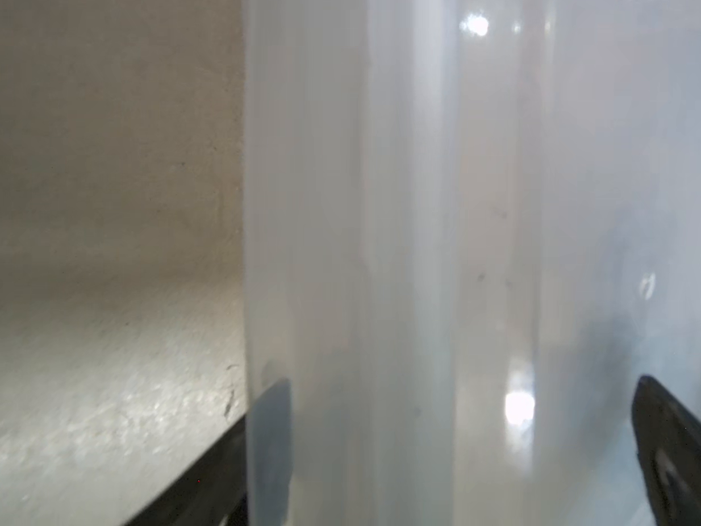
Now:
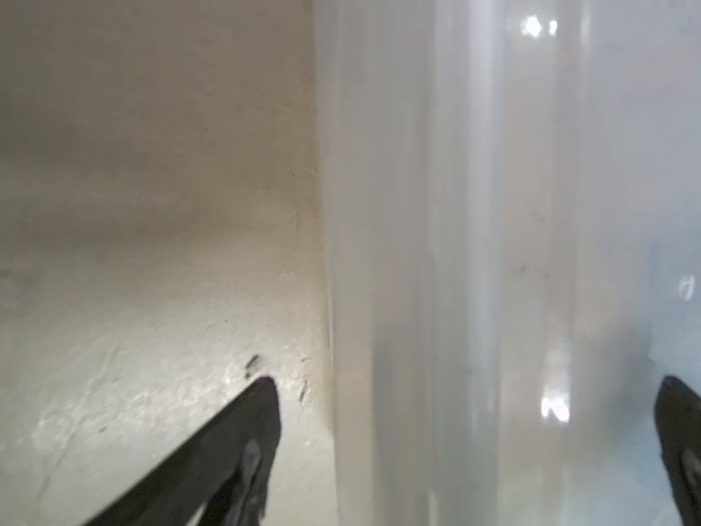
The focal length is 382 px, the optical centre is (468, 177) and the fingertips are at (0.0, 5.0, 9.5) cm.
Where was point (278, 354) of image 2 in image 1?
[196, 361]
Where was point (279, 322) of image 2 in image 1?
[198, 323]
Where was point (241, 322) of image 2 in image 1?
[148, 325]
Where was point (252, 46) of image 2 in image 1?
out of view
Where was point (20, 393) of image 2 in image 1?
out of view
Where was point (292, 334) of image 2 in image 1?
[215, 337]
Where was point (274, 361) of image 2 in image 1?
[191, 370]
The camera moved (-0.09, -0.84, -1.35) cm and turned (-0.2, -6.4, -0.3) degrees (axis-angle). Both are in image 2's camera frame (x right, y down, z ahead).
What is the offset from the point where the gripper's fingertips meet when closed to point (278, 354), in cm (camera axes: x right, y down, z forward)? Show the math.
In image 1: (196, 361)
Lens distortion: small
With the camera's turn undone = (196, 361) rotated by (0.2, 6.4, 0.3) degrees = (255, 346)
Shift in x = 255 - 278 = -23 px
Pixels from centre = 255 - 468 = -213 px
Depth = (focal length × move right - pixels from centre × move ahead) / shift = (382 × (-0.09) - (-213) × (-1.35)) / (-23) = (-34.38 - 287.55) / (-23) = -321.93 / (-23) = 14.0 cm
Right of the camera ≈ -7.0 cm
Down from the camera ≈ 6.1 cm
From the fingertips = (right, down, depth) - fingertips = (-7.0, 6.1, 14.0) - (0.0, 5.0, 9.5) = (-7.0, 1.1, 4.5) cm
If I closed now, would that point be between the fingertips? no
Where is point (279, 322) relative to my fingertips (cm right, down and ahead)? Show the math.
In image 1: (198, 323)
Lens distortion: small
With the camera's turn undone = (198, 323) rotated by (0.2, 6.4, 0.3) degrees = (257, 310)
Shift in x = 257 - 279 = -22 px
Pixels from centre = 257 - 468 = -211 px
Depth = (focal length × move right - pixels from centre × move ahead) / shift = (382 × (-0.09) - (-211) × (-1.35)) / (-22) = (-34.38 - 284.85) / (-22) = -319.23 / (-22) = 14.5 cm
Right of the camera ≈ -7.2 cm
Down from the camera ≈ 5.2 cm
From the fingertips = (right, down, depth) - fingertips = (-7.2, 5.2, 14.5) - (0.0, 5.0, 9.5) = (-7.2, 0.2, 5.0) cm
If I closed now, would that point be between the fingertips? no
